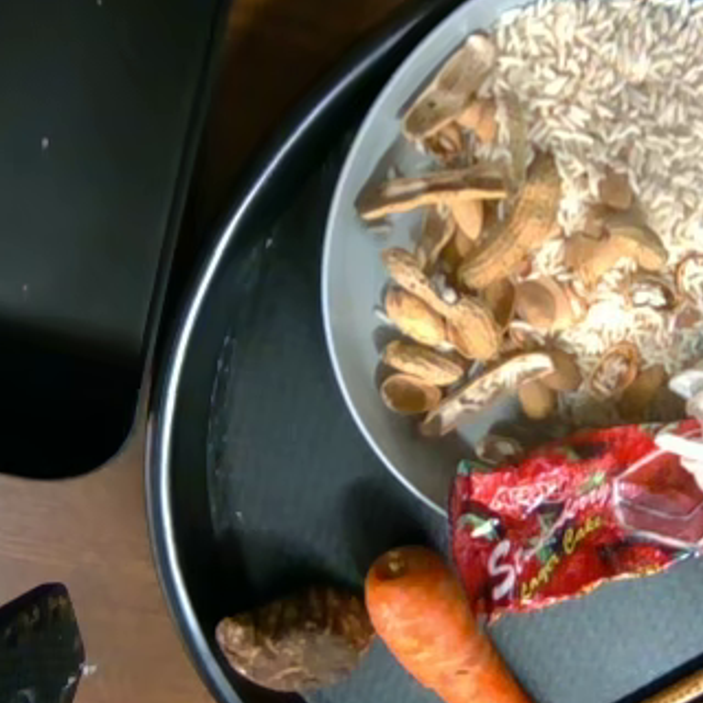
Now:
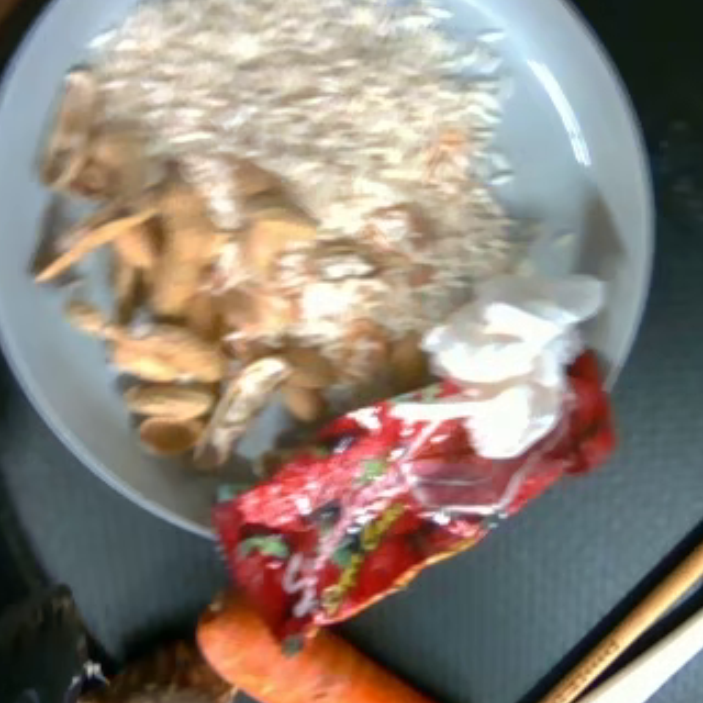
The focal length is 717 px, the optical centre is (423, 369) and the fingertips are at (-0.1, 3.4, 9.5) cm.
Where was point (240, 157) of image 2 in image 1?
[614, 170]
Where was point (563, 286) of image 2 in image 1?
out of view
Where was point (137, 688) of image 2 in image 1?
[295, 623]
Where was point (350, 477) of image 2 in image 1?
[580, 484]
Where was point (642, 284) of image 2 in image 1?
out of view
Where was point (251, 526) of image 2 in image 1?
[474, 503]
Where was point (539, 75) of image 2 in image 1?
out of view
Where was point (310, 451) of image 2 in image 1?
[564, 452]
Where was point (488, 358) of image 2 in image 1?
out of view
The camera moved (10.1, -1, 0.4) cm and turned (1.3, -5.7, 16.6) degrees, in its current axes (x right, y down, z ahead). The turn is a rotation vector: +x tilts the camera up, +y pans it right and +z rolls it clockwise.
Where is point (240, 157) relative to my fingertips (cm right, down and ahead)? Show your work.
Same point in image 1: (614, 170)
Lens distortion: small
Without the rotation = (614, 170) rotated by (-1.3, 5.7, -16.6) degrees = (625, 124)
Shift in x = 625 - 240 = 385 px
Pixels from centre = 625 - 423 = 202 px
Depth = (focal length · move right - pixels from centre · move ahead) / shift = (717 · 10.1 - 202 · 0.4) / 385 = (7241.7 - 80.8) / 385 = 7160.9 / 385 = 18.6 cm
Right of the camera = (x - centre x) · depth / focal length = (240 - 423) · 18.6 / 717 = -4.7 cm
Down from the camera = (y - centre y) · depth / focal length = (157 - 369) · 18.6 / 717 = -5.5 cm
From the fingertips = (right, down, depth) - fingertips = (-4.7, -5.5, 18.6) - (-0.1, 3.4, 9.5) = (-4.6, -8.9, 9.1) cm
Between the fingers? no
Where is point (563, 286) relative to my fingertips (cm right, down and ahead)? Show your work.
Same point in image 1: out of view, so can't triangulate
Estimated depth ≈ 19.9 cm
Right of the camera = (x - centre x) · depth / focal length = (563 - 423) · 19.9 / 717 = 3.9 cm
Down from the camera = (y - centre y) · depth / focal length = (286 - 369) · 19.9 / 717 = -2.3 cm
From the fingertips = (right, down, depth) - fingertips = (3.9, -2.3, 19.9) - (-0.1, 3.4, 9.5) = (4.0, -5.7, 10.4) cm
Between the fingers? no
